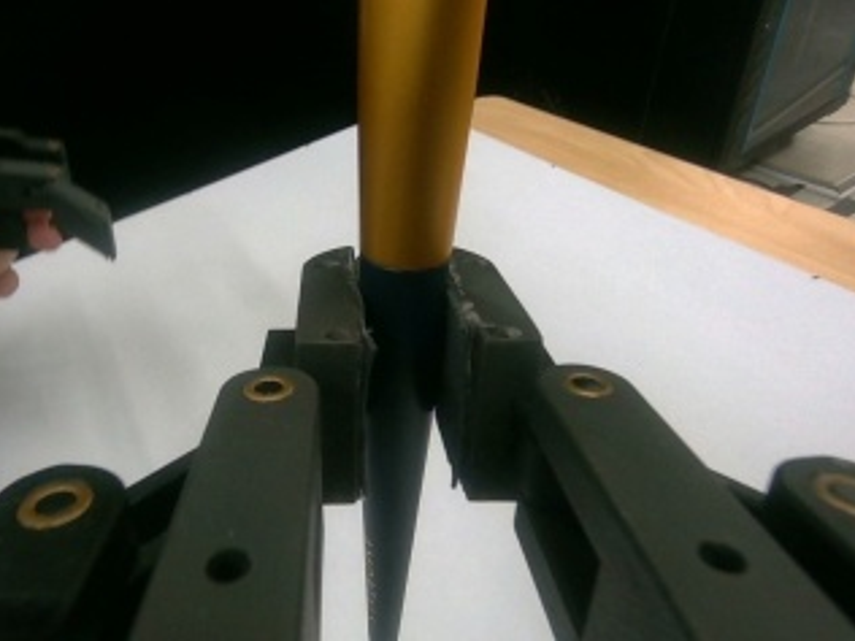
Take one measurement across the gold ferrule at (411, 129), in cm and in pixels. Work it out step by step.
Physical span ≈ 1.5 cm
Opposite edges: (362, 128), (470, 132)
Apparent span = √((470 − 362)² + (132 − 128)²) = 108 px
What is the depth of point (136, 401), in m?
0.35
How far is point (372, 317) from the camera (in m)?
0.10
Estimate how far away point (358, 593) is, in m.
0.24
